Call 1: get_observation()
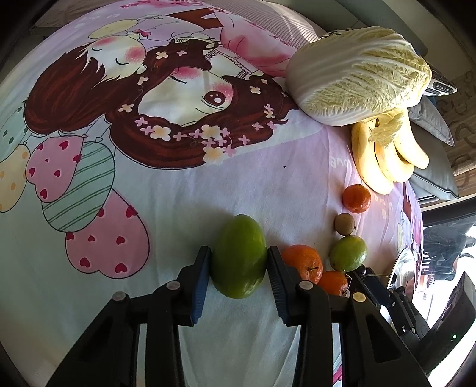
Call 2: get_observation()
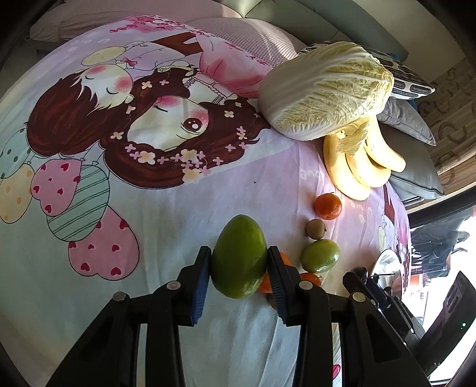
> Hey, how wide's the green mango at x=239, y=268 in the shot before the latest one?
35 mm, roughly.
